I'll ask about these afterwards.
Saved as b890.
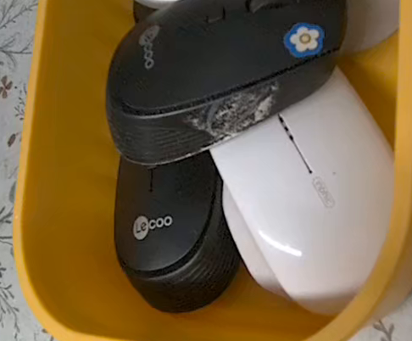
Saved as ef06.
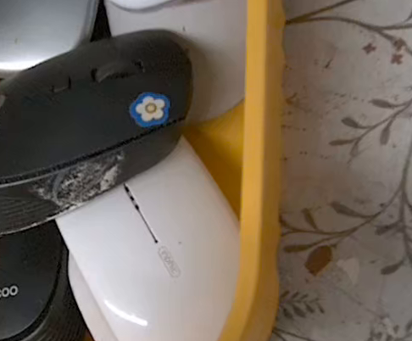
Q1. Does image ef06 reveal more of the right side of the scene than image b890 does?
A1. yes

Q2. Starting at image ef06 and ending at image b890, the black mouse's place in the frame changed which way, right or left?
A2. right

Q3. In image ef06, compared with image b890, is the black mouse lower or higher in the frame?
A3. lower

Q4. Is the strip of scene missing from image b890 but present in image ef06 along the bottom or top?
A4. top

